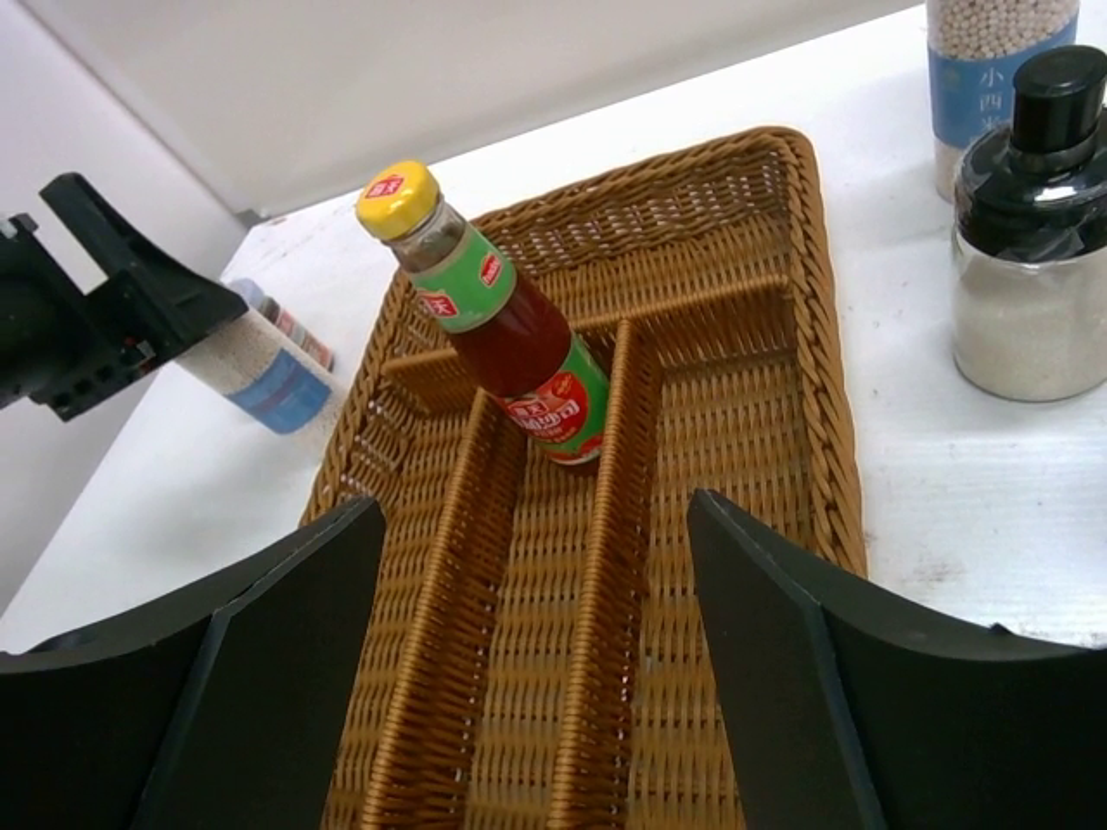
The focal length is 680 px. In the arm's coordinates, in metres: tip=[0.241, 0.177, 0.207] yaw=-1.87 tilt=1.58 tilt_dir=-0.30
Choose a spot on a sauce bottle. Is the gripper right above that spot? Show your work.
Sauce bottle: pixel (516, 344)
Spot straight below the gripper: (755, 725)
Offset right in the picture ≈ -0.050 m
Offset up in the picture ≈ 0.141 m
Picture right, in the arm's axes = (cos(yaw), sin(yaw)) = (cos(-1.87), sin(-1.87)) = (-0.295, -0.956)
Picture up, in the arm's axes = (-sin(yaw), cos(yaw)) = (0.956, -0.295)
Move = offset right · picture right + offset up · picture up = -0.050 · (-0.295, -0.956) + 0.141 · (0.956, -0.295) = (0.150, 0.006) m
Target = tip + move = (0.241, 0.177) + (0.150, 0.006) = (0.391, 0.183) m
Distance to move = √(0.150² + 0.006²) = 0.150 m
Lined up (within 0.02 m)? 0.150 ≥ 0.02, so no
